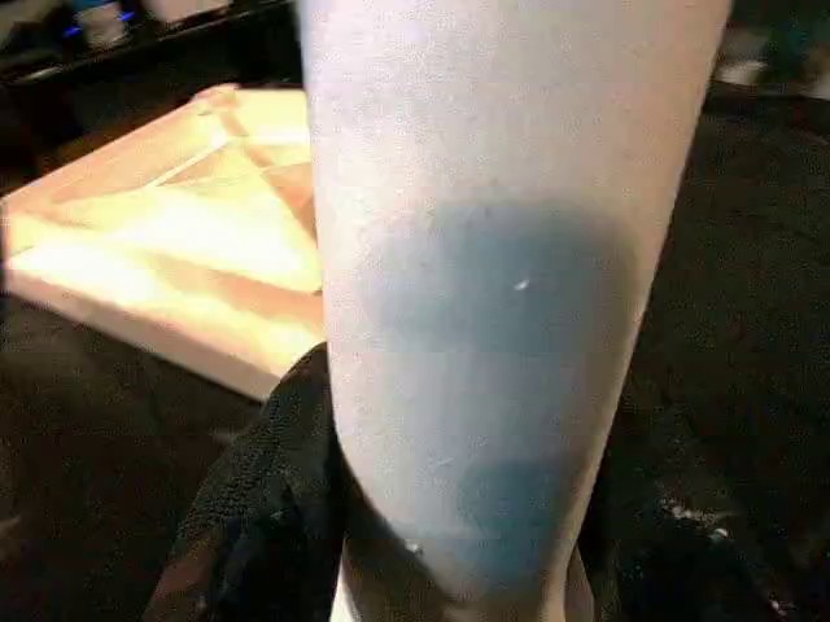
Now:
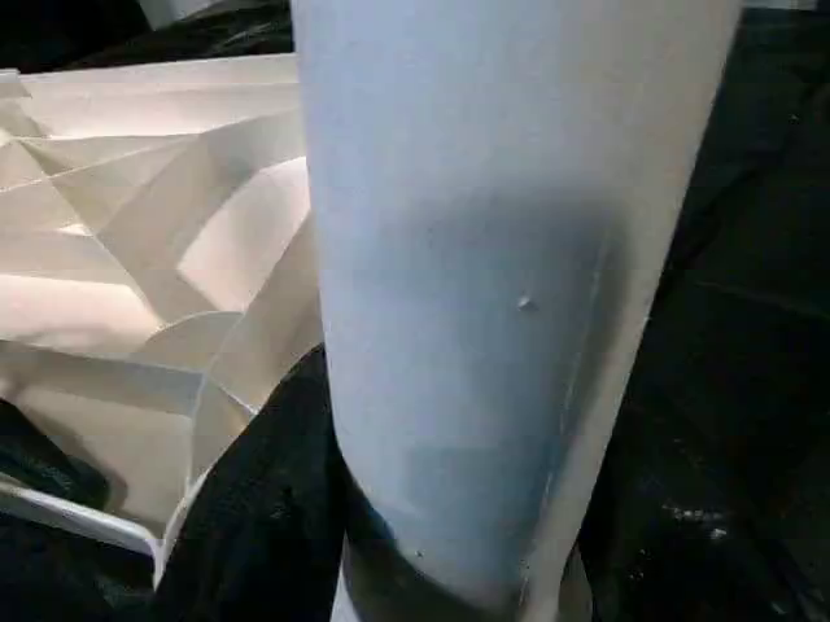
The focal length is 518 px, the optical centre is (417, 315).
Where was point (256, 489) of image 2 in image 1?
on the gripper
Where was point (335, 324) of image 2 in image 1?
moved
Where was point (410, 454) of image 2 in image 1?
moved
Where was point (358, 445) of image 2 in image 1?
moved
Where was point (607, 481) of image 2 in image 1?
on the gripper
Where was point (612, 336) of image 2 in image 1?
on the gripper
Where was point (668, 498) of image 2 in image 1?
on the gripper
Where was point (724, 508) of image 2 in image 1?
on the gripper
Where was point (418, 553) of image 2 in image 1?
moved
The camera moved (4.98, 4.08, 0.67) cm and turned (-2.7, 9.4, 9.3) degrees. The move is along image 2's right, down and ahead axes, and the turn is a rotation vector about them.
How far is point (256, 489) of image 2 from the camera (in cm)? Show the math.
Match in image 1: it moves with the camera, so can't triangulate
Depth by eye ≈ 6.0 cm
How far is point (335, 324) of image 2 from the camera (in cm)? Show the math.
Match in image 1: it moved, so can't triangulate
Depth by eye ≈ 6.4 cm
